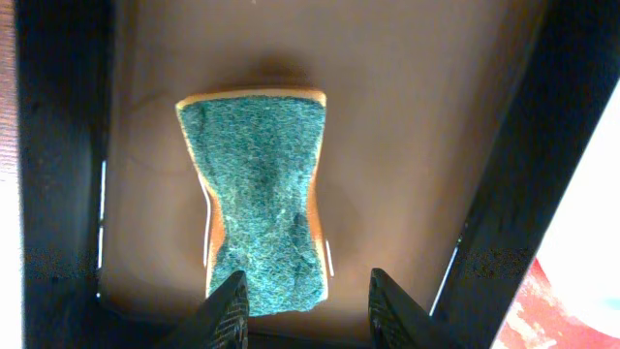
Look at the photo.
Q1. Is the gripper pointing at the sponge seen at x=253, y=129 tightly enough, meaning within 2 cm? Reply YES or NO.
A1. NO

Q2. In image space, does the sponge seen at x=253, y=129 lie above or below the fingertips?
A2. The sponge seen at x=253, y=129 appears above the fingertips in the picture.

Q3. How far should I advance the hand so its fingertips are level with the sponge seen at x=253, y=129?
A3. Estimated 0.034 m.

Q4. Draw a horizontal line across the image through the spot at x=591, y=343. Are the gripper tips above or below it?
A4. The gripper tips appear above the spot at x=591, y=343 in the image.

